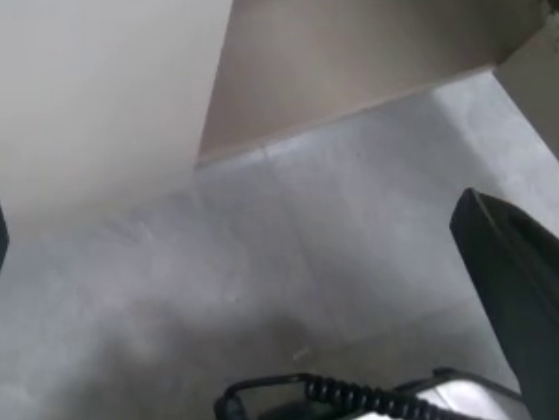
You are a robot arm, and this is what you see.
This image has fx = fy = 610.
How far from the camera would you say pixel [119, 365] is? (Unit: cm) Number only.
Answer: 66.7
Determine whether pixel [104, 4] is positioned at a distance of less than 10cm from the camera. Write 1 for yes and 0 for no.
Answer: 0
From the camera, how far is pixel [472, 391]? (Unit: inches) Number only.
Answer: 19.8
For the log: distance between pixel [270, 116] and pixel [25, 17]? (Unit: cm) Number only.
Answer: 40.1
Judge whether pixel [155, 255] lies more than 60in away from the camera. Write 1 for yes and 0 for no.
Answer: 0
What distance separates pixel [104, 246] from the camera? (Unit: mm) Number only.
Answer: 699
